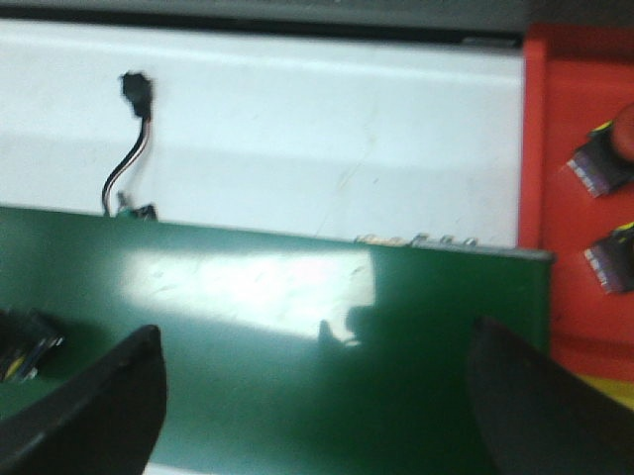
the red tray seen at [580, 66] distance along gripper axis: 28.2 cm.
L/R of the red tray w.r.t. gripper: Right.
